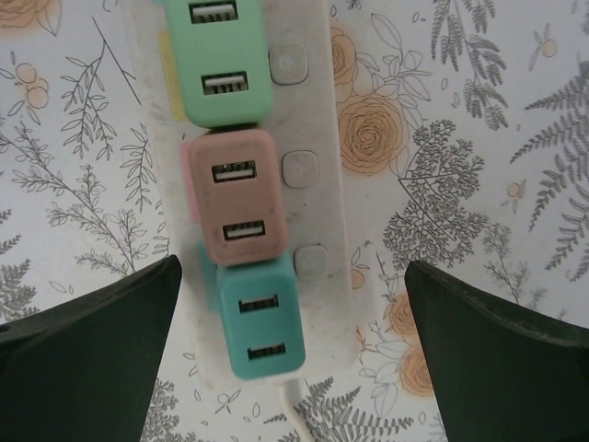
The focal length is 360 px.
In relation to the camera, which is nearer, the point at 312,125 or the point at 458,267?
the point at 312,125

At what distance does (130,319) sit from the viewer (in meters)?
0.105

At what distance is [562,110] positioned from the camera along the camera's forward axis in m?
0.193

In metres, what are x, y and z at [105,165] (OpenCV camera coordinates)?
(-0.091, -0.026, 0.172)

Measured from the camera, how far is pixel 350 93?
17.8 cm

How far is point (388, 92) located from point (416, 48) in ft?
0.081

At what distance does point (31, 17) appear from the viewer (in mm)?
154

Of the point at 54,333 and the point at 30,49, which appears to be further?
the point at 30,49

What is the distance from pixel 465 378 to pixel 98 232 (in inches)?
6.68

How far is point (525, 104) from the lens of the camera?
19.0cm

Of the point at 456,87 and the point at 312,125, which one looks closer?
the point at 312,125

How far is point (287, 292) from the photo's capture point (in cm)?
11.5

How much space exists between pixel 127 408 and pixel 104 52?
0.479ft

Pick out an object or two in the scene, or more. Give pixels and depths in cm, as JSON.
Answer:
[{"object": "pink plug", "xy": [235, 198], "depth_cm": 10.8}, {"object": "teal plug", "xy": [262, 318], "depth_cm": 11.6}, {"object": "green plug", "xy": [225, 64], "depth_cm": 9.9}, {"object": "white socket strip", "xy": [311, 110], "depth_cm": 13.5}]

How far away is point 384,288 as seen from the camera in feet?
0.673

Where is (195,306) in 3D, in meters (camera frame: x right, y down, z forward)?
(-0.044, 0.038, 0.158)

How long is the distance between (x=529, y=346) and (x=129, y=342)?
101 mm

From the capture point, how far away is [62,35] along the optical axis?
157 millimetres
